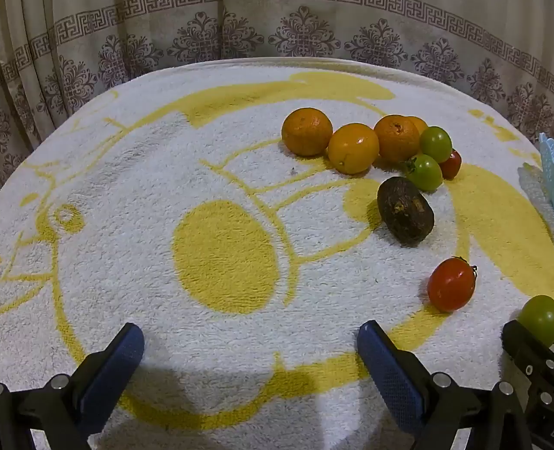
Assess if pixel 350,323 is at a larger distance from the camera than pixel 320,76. no
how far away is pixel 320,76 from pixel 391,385 roughly 39.4 centimetres
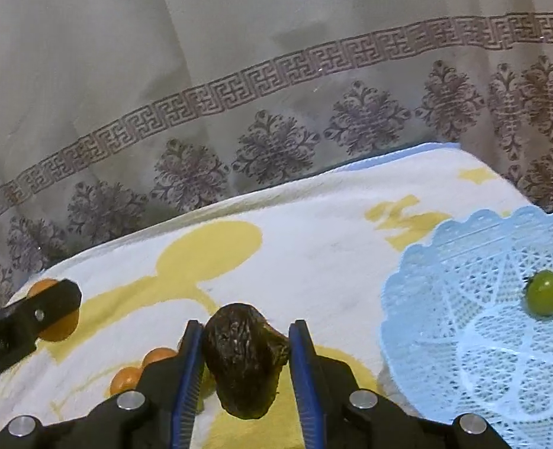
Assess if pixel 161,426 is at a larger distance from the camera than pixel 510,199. no
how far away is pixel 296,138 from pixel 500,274 roughly 39.3 centimetres
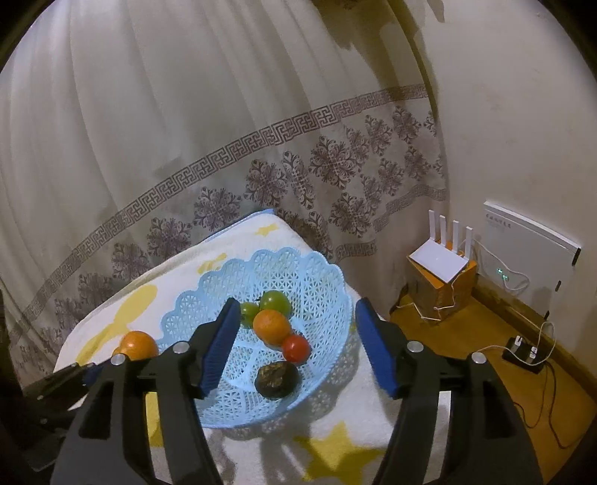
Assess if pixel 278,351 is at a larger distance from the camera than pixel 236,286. no
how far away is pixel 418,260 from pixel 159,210 roughly 91.2 centimetres
